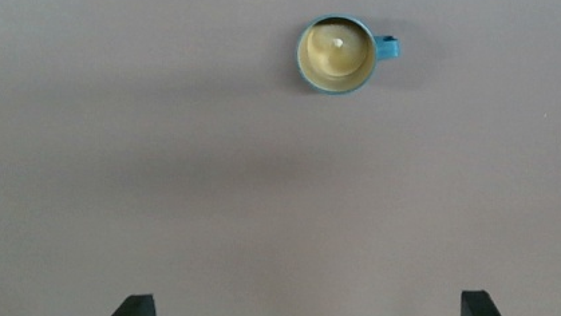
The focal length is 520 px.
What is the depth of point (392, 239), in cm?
66.6
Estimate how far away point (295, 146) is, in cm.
64.3
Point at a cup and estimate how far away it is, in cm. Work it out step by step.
Position in the image: (338, 54)
Edge pixels: (300, 36), (372, 72)
Size in pixels = sqrt((372 - 300)^2 + (72 - 36)^2) = 80 px
True size ≈ 9.3 cm
Depth = focal length * true size / size in pixels = 520 * 9.3 / 80 = 60.5 cm
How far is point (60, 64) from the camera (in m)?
0.63
